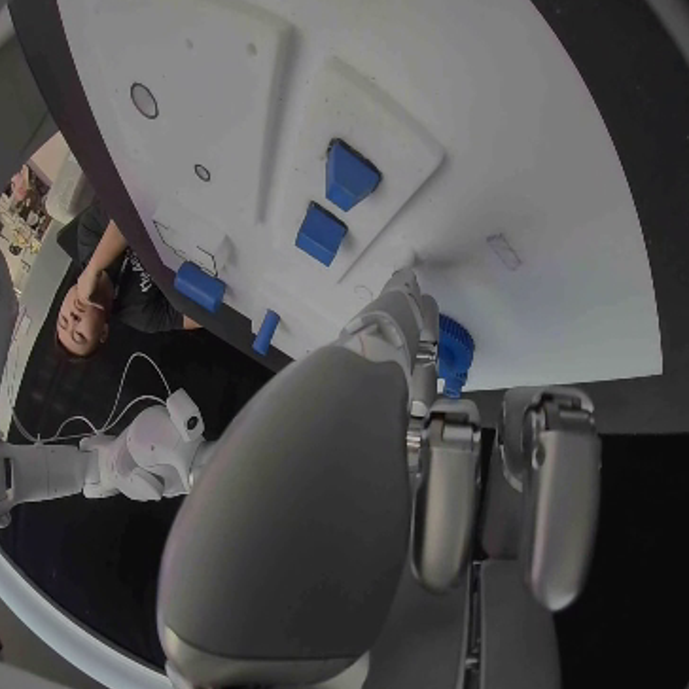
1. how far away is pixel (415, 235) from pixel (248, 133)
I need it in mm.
~91 mm.
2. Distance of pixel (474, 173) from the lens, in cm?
~8.7 cm.
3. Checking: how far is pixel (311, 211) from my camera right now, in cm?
~12.4 cm.
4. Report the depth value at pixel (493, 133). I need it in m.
~0.071 m.
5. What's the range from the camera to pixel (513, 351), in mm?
~159 mm.
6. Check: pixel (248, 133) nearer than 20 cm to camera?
Yes.
